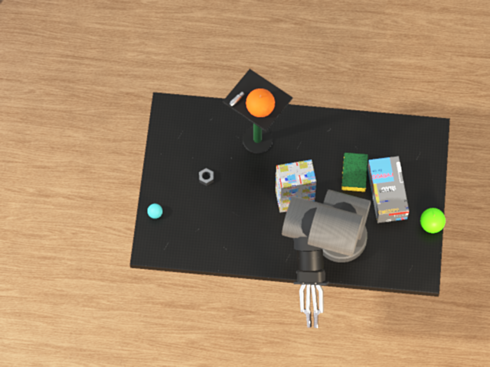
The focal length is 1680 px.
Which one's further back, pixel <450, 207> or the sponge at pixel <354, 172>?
Pixel <450, 207> is deeper.
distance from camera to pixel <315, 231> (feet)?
Approximately 13.6 feet.
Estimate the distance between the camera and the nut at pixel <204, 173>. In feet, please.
The nut at pixel <204, 173> sits about 15.2 feet away.
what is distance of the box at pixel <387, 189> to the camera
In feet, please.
Maybe 15.0 feet.
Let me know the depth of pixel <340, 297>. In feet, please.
Its depth is about 17.8 feet.
